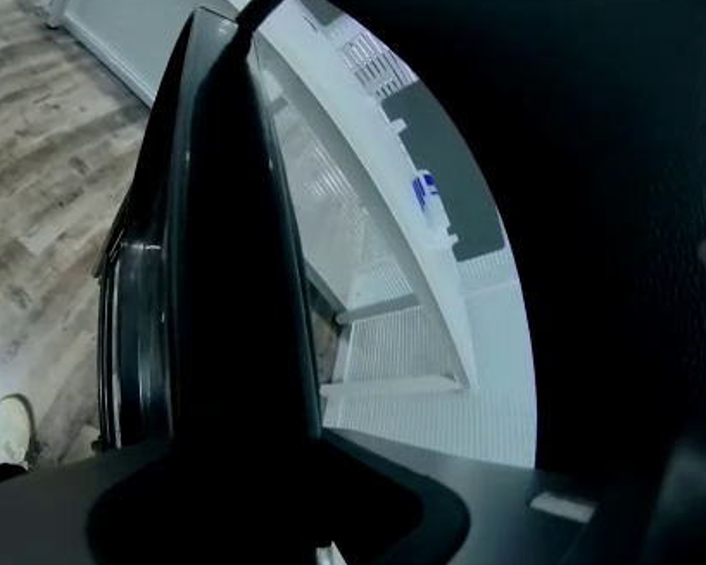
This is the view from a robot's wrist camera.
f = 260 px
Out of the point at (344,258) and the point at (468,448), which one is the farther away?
the point at (344,258)

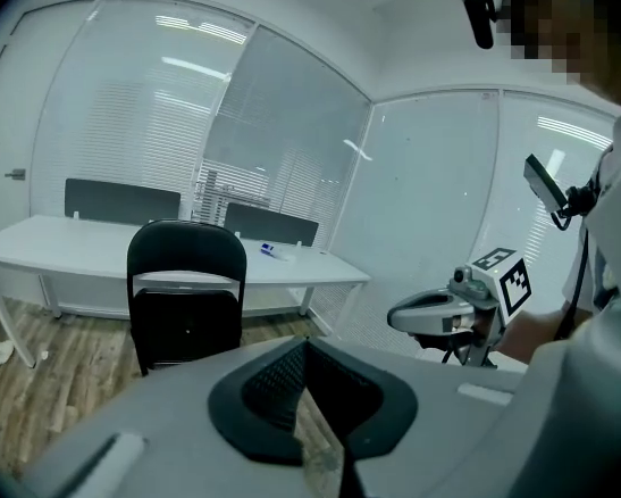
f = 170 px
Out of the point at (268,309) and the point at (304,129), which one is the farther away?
the point at (268,309)

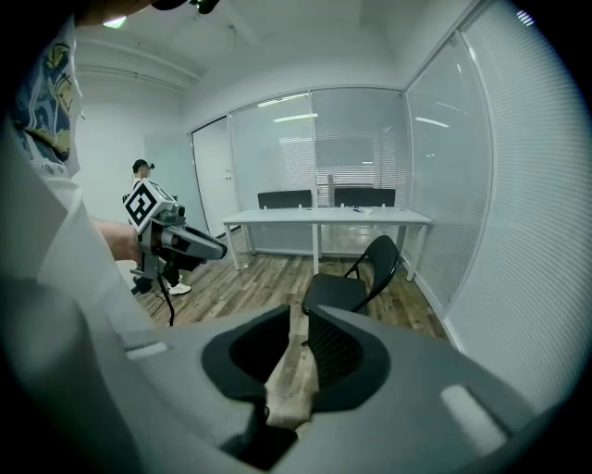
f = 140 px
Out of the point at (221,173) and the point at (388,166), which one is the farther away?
the point at (221,173)

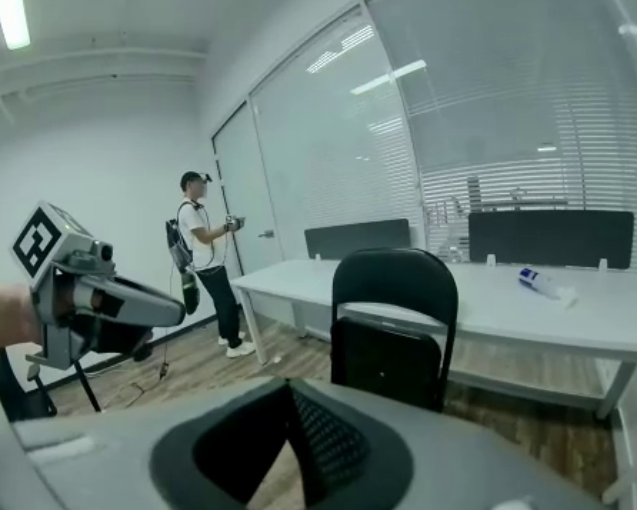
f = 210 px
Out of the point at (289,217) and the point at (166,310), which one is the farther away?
the point at (289,217)

